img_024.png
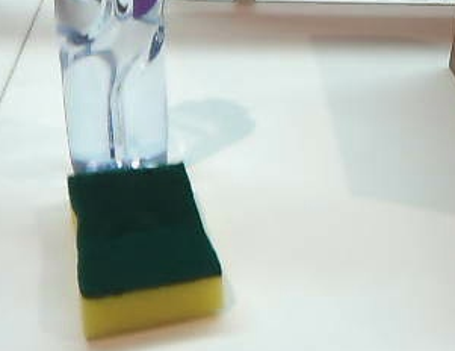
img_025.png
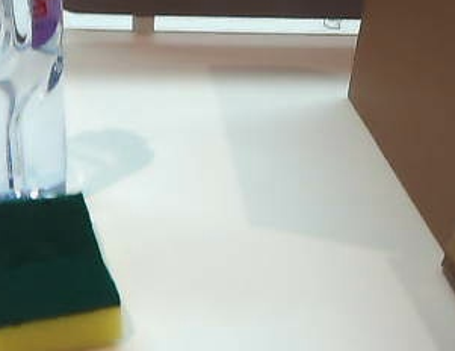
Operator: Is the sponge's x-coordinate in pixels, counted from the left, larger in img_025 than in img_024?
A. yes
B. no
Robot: B.
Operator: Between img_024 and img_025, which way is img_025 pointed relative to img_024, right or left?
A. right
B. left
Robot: A.
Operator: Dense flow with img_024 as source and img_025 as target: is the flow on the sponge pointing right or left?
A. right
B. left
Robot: B.
